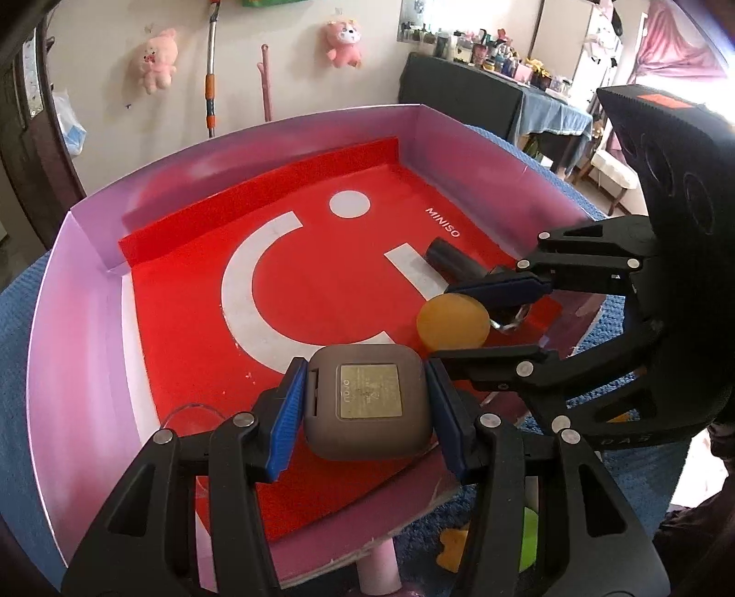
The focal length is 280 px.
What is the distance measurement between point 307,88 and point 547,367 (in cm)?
131.2

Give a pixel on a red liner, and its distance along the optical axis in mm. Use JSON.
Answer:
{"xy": [321, 256], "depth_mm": 186}

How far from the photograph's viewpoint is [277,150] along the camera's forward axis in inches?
7.44

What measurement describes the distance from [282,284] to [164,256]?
10.1 cm

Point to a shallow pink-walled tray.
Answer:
(77, 321)

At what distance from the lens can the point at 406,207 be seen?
0.724ft

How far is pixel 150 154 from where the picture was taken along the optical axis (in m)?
0.791

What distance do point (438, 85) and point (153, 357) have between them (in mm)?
1423

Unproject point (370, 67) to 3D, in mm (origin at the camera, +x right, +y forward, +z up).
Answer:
(27, 1038, 1074)

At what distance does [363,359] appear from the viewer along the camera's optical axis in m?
0.110

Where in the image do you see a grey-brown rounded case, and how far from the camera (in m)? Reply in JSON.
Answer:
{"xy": [367, 406], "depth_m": 0.097}

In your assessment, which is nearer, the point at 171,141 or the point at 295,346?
the point at 295,346

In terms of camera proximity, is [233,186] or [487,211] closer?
[233,186]

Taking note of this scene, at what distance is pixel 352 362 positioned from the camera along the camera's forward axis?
0.109 m

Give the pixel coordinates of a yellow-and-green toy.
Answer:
(528,537)

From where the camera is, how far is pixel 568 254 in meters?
0.118

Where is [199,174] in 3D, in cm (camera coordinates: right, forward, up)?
(-11.8, 16.5, 8.5)

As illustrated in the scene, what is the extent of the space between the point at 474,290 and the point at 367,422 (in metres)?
0.090

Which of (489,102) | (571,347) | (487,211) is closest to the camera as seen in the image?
(571,347)

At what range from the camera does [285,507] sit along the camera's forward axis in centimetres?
9.6

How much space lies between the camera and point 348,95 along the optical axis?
3.639ft
